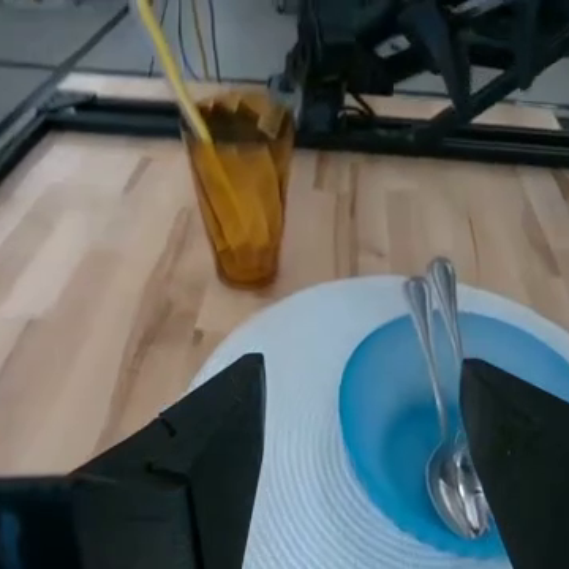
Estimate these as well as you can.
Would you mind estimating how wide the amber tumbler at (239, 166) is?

I'd say 75 mm.

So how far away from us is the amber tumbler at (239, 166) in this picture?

It's about 408 mm away.

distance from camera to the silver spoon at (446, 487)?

356 mm or so.

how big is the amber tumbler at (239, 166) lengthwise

Around 175 mm, longest side.

